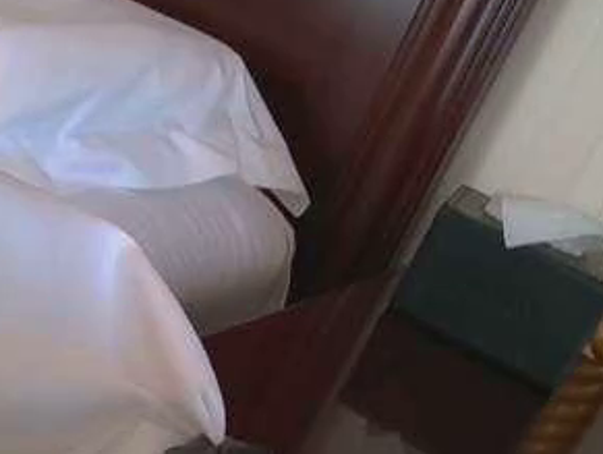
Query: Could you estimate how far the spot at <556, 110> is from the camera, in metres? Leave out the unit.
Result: 0.756
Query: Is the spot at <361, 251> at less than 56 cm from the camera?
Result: no
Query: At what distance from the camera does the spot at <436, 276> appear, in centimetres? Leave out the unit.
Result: 60.9
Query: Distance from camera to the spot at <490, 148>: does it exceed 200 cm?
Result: no
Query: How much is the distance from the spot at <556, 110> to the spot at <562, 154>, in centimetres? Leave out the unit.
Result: 3.9
